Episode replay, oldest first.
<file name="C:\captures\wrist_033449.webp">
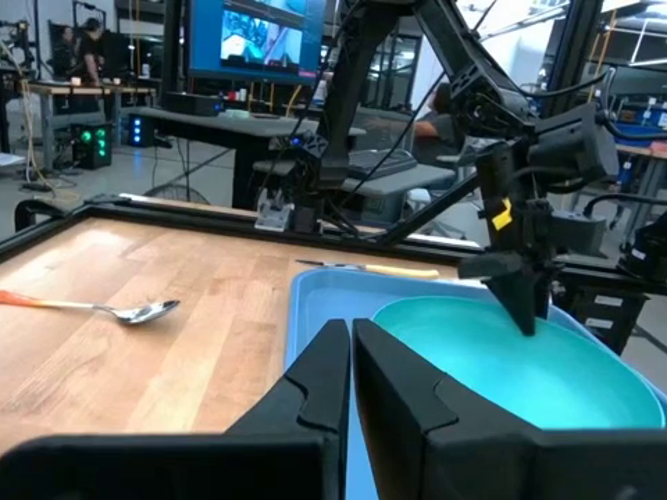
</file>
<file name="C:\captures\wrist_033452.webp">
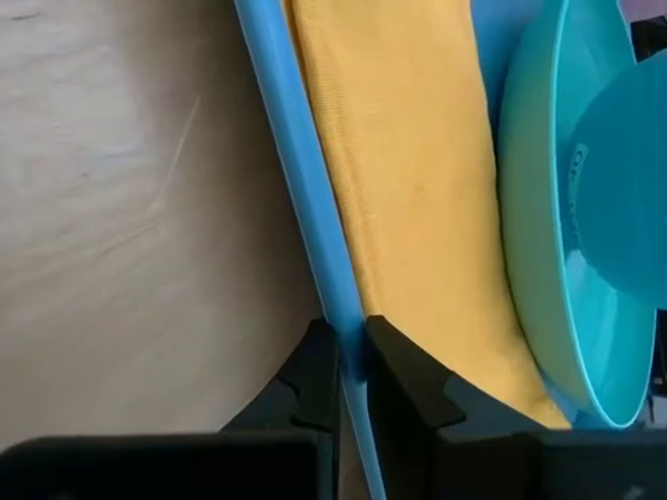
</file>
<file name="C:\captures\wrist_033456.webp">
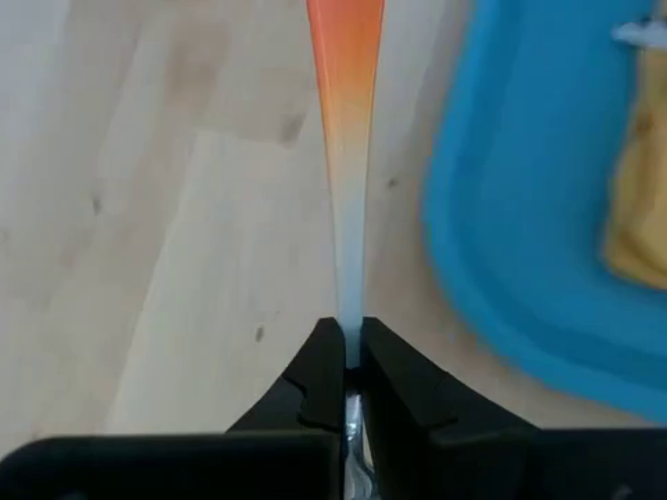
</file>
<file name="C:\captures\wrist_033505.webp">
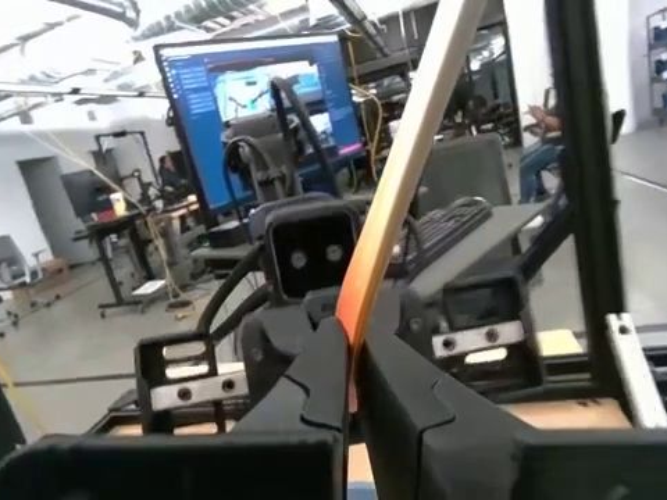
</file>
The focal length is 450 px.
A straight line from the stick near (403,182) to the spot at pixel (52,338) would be 5093mm long.
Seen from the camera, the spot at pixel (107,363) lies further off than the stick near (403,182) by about 3248mm.
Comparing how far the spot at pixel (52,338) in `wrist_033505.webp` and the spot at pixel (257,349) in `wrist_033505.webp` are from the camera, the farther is the spot at pixel (52,338) in `wrist_033505.webp`.
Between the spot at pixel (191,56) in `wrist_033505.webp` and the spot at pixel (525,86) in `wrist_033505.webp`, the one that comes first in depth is the spot at pixel (191,56) in `wrist_033505.webp`.
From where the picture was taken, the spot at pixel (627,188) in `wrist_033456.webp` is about 165mm away.
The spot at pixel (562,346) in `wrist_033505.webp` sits 638mm from the camera.
